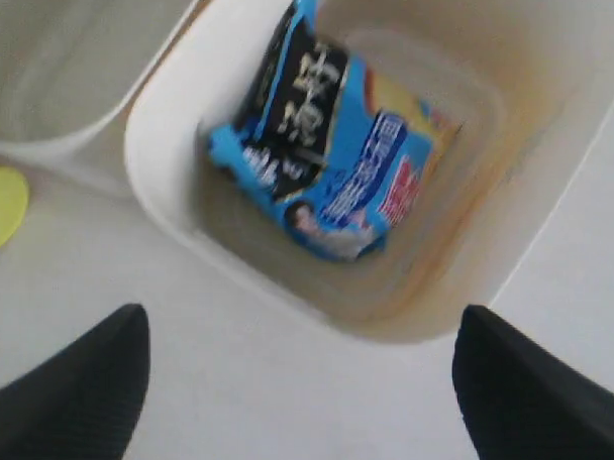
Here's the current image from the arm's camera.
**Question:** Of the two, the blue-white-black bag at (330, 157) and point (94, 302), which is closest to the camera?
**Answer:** Closer: the blue-white-black bag at (330, 157)

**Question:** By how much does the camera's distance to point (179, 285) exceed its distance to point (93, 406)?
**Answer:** That's about 263 mm.

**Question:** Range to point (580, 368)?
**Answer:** Estimated at 334 mm.

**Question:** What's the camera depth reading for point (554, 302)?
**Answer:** That's 341 mm.

